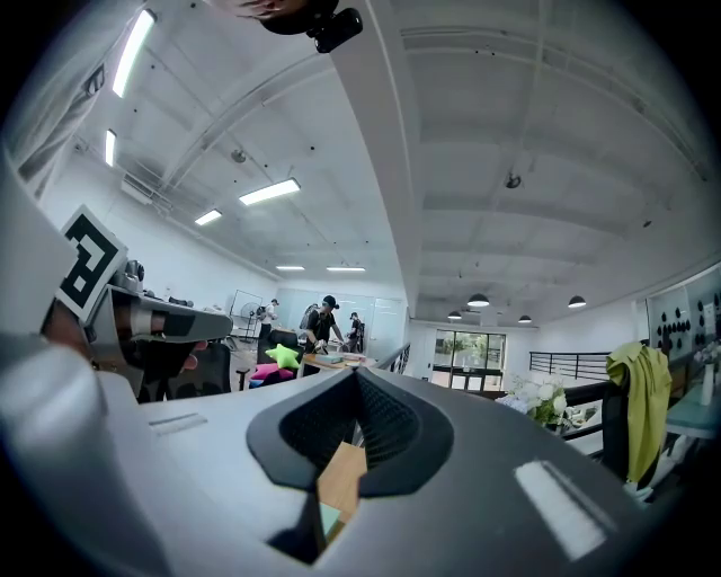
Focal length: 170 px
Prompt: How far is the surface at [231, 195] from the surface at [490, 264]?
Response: 7.38 m.

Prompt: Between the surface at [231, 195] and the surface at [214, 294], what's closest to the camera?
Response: The surface at [231, 195].

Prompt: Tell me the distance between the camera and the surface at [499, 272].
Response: 4.78 m.

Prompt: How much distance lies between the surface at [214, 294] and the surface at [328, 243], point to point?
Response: 4.10 m.

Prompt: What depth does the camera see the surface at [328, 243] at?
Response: 5.34 m.

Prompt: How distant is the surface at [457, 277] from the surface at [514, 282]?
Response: 2.16 m.

